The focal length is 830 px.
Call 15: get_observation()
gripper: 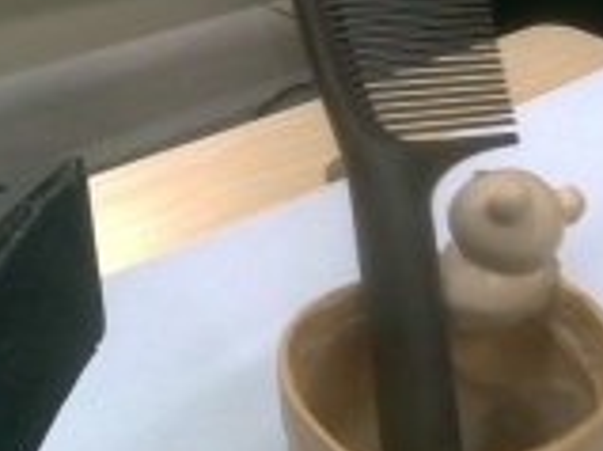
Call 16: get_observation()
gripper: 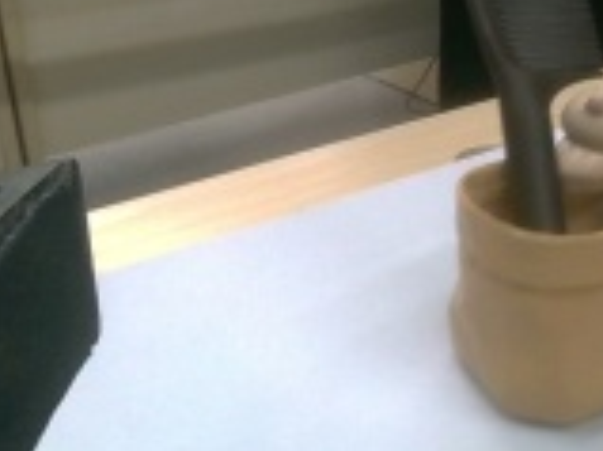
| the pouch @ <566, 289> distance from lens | 10 inches |
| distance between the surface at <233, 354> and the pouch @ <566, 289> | 5 inches |
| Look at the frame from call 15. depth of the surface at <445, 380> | 7 inches |
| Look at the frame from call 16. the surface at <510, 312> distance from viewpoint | 11 inches |
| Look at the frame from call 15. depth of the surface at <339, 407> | 8 inches |
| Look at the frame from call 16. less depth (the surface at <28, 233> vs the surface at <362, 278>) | the surface at <28, 233> |
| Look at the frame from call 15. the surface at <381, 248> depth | 7 inches |
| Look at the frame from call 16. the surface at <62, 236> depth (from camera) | 4 inches |
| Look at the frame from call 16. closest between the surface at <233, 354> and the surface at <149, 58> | the surface at <233, 354> |
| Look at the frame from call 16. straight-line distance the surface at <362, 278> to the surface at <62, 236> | 11 inches |
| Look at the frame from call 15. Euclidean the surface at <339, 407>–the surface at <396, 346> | 1 inch |
